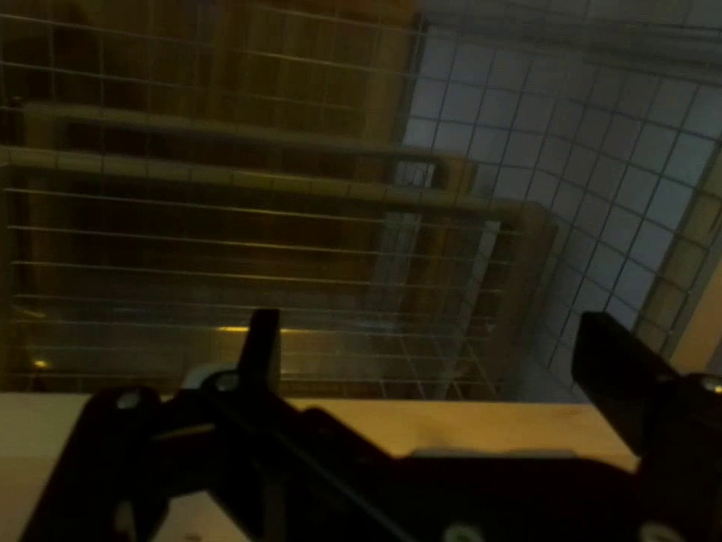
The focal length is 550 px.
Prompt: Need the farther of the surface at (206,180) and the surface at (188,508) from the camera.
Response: The surface at (206,180).

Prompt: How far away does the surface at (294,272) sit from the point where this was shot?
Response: About 0.558 metres.

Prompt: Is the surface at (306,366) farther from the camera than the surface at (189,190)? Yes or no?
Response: Yes.

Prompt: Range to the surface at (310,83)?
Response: About 0.467 metres.

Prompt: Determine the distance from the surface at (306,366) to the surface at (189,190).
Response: About 0.219 metres.

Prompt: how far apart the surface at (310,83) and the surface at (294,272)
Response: About 0.186 metres.

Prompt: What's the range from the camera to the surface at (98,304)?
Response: About 0.526 metres.

